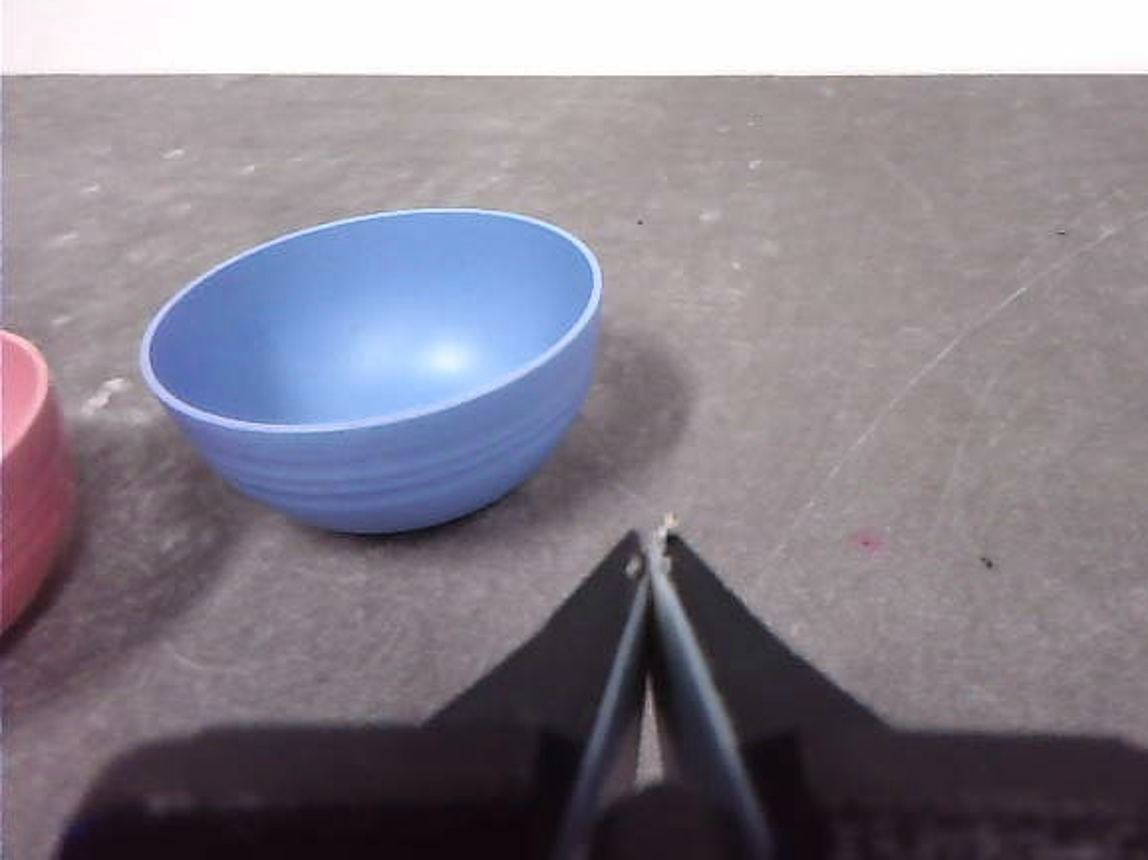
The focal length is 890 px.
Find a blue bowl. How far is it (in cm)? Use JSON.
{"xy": [372, 372], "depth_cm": 36.2}
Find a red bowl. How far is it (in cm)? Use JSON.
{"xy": [36, 481], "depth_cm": 25.2}
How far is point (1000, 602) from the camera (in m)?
0.272
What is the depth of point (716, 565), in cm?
29.2
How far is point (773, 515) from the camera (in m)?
0.309
